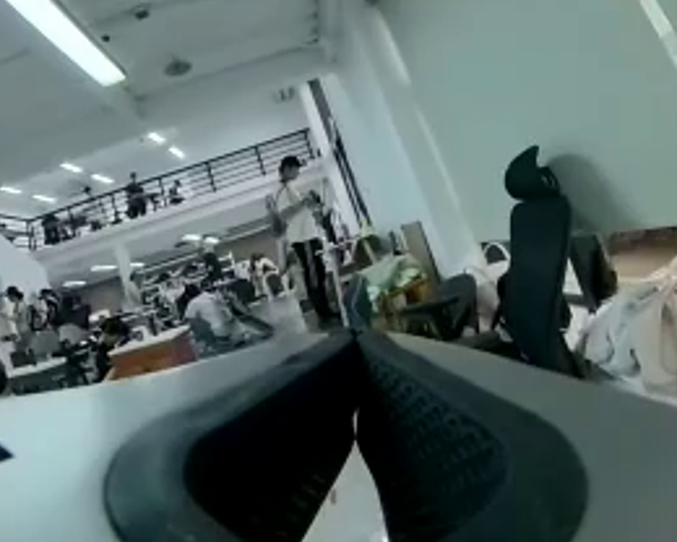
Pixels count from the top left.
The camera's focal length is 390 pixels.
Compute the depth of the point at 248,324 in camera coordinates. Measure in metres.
4.91 m
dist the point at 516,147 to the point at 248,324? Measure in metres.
4.03 m
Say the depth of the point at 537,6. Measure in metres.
0.99 m
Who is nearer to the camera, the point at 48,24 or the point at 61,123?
the point at 48,24
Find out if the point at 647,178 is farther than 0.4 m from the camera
yes
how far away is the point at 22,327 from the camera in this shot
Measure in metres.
4.77 m
